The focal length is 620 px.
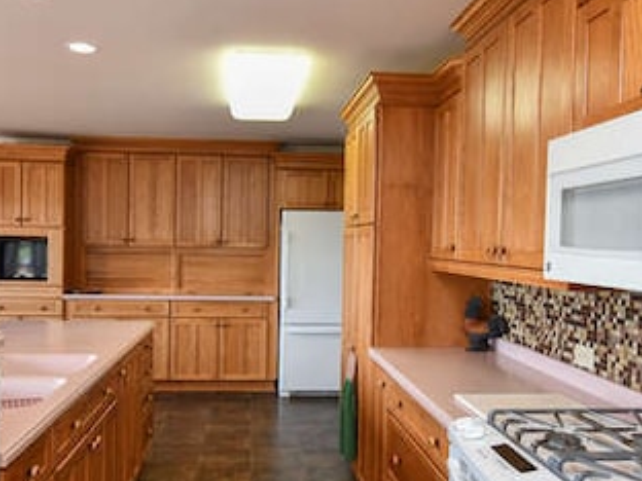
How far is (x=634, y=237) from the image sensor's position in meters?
1.40

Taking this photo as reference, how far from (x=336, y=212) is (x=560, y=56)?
367 cm

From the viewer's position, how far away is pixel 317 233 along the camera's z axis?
551 cm

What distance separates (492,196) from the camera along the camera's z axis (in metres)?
2.38

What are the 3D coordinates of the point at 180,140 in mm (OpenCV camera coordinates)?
(-1392, -982, 6055)

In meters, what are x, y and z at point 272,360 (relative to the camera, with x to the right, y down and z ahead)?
(-0.47, 1.17, 5.94)

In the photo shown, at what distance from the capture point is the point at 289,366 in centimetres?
563

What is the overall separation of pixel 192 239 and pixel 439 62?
3.49 meters

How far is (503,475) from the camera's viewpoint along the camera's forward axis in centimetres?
143

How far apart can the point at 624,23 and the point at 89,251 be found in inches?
224

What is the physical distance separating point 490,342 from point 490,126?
3.78 ft

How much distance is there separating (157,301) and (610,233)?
495 cm

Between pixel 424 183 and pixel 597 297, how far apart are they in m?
1.11

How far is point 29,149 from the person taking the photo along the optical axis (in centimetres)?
563

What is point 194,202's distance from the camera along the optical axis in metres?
6.16

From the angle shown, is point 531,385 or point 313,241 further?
point 313,241

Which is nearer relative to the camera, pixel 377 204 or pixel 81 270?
pixel 377 204

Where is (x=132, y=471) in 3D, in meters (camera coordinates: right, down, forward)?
(-1.03, 1.27, 3.35)

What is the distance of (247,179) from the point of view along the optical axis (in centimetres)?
618

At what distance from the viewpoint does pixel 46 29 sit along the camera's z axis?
2.93 metres

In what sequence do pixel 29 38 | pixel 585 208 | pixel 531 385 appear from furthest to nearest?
pixel 29 38, pixel 531 385, pixel 585 208

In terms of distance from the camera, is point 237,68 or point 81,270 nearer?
point 237,68

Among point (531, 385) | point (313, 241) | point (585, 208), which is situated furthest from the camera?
point (313, 241)
